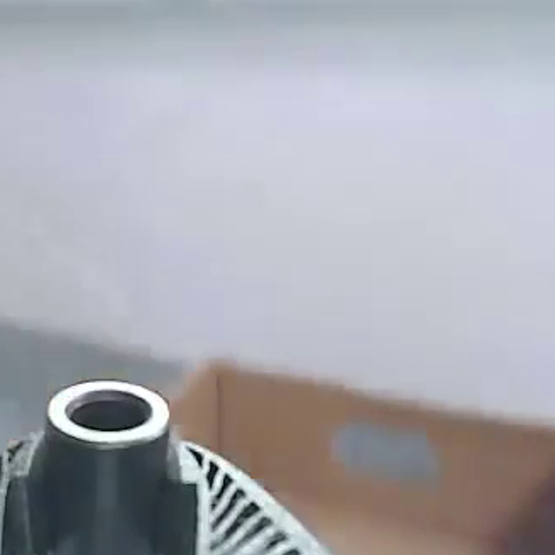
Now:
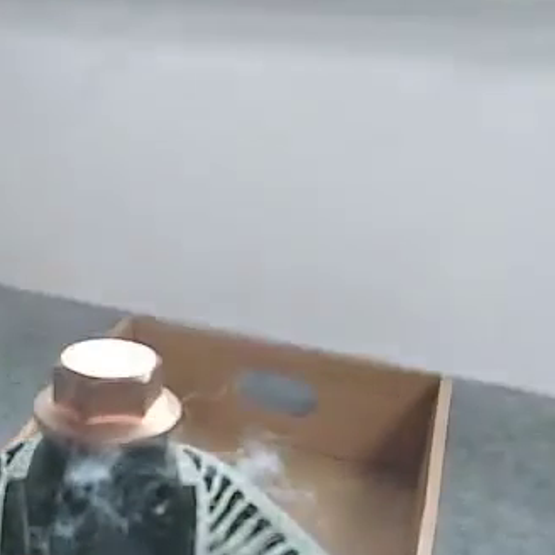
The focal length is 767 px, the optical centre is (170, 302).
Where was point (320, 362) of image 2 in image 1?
[443, 421]
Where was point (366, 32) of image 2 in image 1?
[495, 58]
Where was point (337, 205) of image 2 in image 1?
[457, 253]
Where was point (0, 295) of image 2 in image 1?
[77, 352]
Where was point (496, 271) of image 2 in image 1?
out of view
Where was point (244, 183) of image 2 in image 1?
[349, 229]
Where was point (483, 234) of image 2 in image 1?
out of view
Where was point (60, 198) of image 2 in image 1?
[146, 248]
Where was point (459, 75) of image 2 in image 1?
out of view
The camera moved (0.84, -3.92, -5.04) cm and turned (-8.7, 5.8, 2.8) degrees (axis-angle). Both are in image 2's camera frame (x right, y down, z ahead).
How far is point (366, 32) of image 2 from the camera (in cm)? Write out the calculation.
Same point in image 1: (495, 58)
Lens distortion: small
Without the rotation = (495, 58) rotated by (8.7, -5.8, -2.8) degrees = (409, -80)
Parallax in y = -80 - 32 = -112 px
Pixels from centre = -80 - 302 = -382 px
Depth = (focal length * move down - pixels from centre * move ahead) / parallax = (767 * (-3.92) - (-382) * (-5.04)) / (-112) = (-3006.64 - 1925.28) / (-112) = -4931.92 / (-112) = 44.0 cm
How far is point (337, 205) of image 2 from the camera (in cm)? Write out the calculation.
Same point in image 1: (457, 253)
Lens distortion: small
Without the rotation = (457, 253) rotated by (8.7, -5.8, -2.8) degrees = (371, 125)
Parallax in y = 125 - 205 = -80 px
Pixels from centre = 125 - 302 = -177 px
Depth = (focal length * move down - pixels from centre * move ahead) / parallax = (767 * (-3.92) - (-177) * (-5.04)) / (-80) = (-3006.64 - 892.08) / (-80) = -3898.72 / (-80) = 48.7 cm
